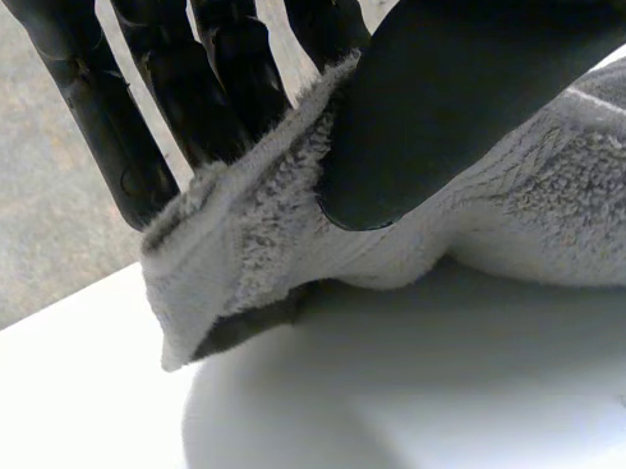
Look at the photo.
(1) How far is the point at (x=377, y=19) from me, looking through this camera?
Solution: Approximately 0.66 meters.
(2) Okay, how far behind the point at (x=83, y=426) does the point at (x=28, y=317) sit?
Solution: Approximately 0.27 meters.
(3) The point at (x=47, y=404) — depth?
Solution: Approximately 0.35 meters.
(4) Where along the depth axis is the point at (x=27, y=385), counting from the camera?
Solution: Approximately 0.39 meters.
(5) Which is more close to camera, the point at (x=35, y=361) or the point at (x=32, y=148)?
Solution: The point at (x=35, y=361).
